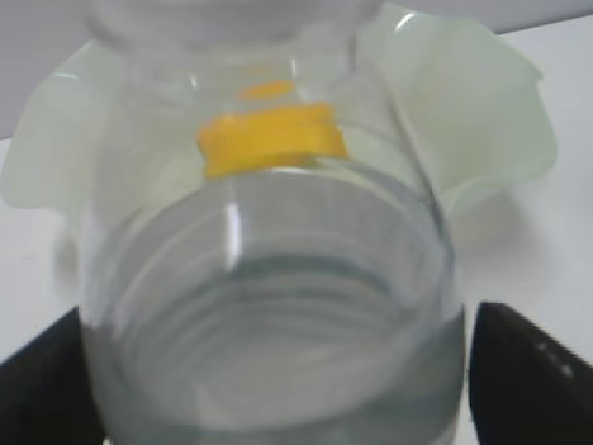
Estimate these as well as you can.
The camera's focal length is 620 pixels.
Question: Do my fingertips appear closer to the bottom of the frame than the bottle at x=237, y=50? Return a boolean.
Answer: True

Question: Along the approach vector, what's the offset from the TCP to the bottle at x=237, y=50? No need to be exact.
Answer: About 23 centimeters

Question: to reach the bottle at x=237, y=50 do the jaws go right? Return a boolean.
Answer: False

